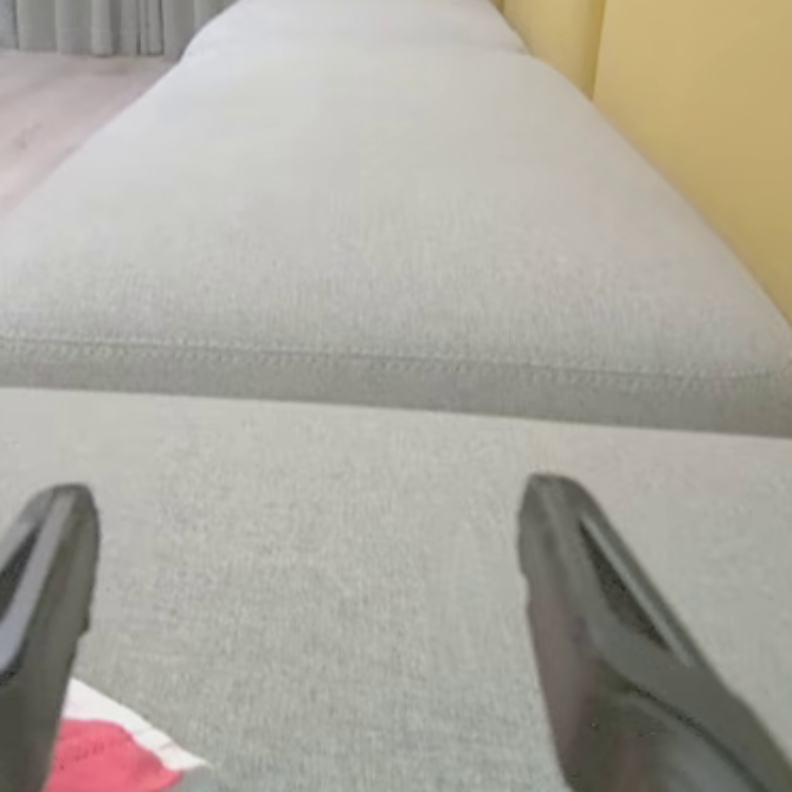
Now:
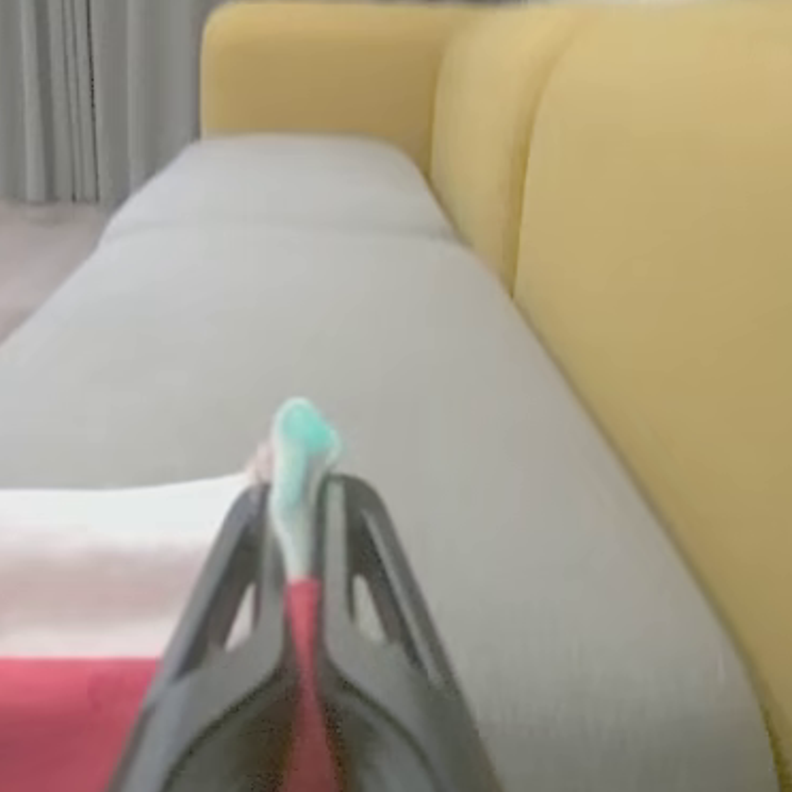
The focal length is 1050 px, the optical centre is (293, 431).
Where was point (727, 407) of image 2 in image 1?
out of view
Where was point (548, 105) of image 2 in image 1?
out of view
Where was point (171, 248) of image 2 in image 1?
[256, 52]
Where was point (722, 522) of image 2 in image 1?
out of view
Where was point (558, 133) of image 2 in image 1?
out of view
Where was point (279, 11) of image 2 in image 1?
out of view
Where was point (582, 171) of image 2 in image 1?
out of view
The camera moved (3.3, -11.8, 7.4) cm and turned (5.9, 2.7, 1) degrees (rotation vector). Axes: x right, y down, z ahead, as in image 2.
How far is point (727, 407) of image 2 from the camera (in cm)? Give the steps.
Same point in image 1: out of view, so can't triangulate
Depth ≈ 68.7 cm
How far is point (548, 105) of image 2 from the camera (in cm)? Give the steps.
Same point in image 1: out of view, so can't triangulate
Depth ≈ 136.3 cm
